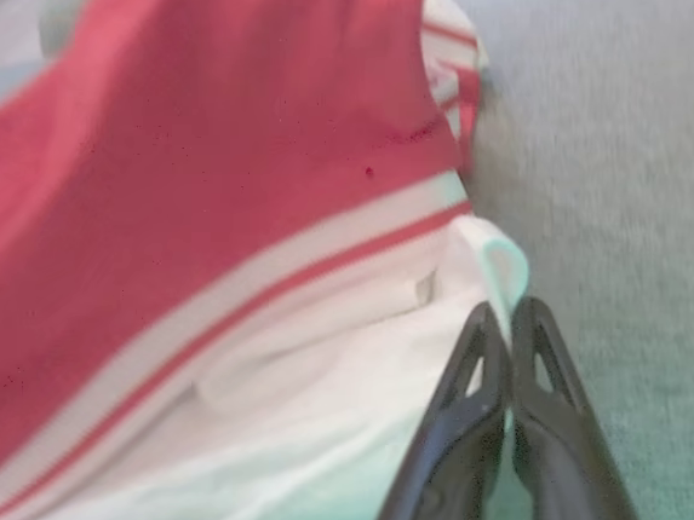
Find the distance between the spot at pixel (4, 352) and the camera. Use metres.
Answer:
Approximately 0.139 metres.
Estimate depth: the spot at pixel (357, 334). Use metres.
Answer:
Depth: 0.138 metres.
Of the spot at pixel (156, 78) and the spot at pixel (5, 383), which one is farther from the camera?
Answer:
The more distant is the spot at pixel (5, 383).
which is deeper the spot at pixel (606, 185) or the spot at pixel (552, 125)
Answer:
The spot at pixel (552, 125) sits farther back.
Work out how far the spot at pixel (148, 93) is from the camera's viewpoint. Use metres.
Answer:
It's 0.121 metres away.
